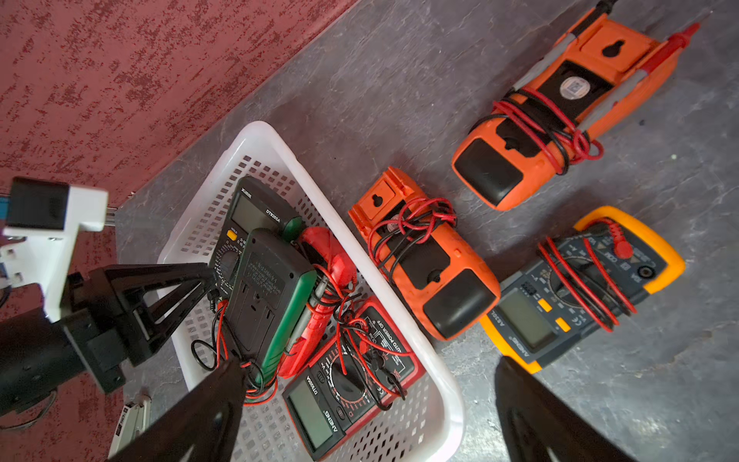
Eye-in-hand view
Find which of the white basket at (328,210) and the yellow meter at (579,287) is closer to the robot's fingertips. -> The white basket
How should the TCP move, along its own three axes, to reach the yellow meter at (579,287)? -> Right 16.3 cm, down 4.0 cm and forward 9.7 cm
